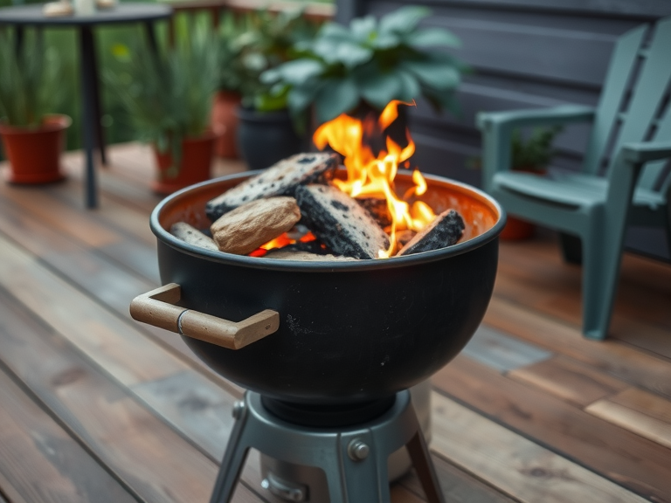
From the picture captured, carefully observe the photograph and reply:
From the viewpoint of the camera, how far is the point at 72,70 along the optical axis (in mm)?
4516

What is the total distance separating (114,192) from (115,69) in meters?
1.35

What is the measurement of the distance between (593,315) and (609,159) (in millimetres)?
796

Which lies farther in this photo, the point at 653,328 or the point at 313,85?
the point at 313,85

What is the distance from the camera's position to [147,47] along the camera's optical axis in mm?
3562

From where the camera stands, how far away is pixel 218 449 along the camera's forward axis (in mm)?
1697

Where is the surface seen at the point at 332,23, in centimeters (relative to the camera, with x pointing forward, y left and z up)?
(376, 1, 110)

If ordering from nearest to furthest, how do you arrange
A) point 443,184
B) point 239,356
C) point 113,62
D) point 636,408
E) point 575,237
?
point 239,356, point 443,184, point 636,408, point 575,237, point 113,62

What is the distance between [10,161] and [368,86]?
179 centimetres

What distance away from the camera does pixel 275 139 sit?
3.72m

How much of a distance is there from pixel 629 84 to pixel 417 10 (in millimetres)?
957

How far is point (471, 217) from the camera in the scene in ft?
4.64

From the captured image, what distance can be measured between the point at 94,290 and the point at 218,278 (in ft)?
5.18

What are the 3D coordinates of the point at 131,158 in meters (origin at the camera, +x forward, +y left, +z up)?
(4.21, 1.10, 0.50)

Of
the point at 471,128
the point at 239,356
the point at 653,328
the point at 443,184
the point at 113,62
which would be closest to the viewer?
the point at 239,356

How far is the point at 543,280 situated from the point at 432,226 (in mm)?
1465

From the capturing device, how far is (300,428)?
1.24 m

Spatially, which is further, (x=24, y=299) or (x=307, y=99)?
(x=307, y=99)

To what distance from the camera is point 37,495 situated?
1529 mm

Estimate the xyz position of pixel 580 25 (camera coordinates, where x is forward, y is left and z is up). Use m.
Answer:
(2.84, -0.89, 0.82)

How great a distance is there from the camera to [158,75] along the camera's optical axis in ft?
11.3

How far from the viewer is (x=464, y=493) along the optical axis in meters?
1.55

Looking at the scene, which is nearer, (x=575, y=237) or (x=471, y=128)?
(x=575, y=237)
